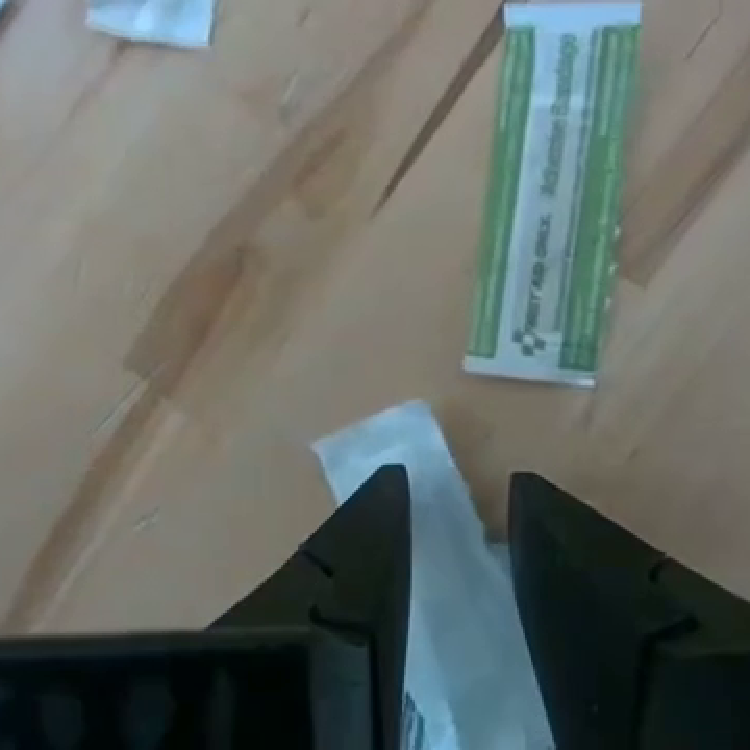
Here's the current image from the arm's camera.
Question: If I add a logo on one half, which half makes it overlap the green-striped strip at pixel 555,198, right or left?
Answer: Right

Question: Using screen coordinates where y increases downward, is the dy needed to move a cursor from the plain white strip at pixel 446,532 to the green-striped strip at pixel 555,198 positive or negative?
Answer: Negative

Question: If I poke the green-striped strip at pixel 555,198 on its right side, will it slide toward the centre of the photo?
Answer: Yes

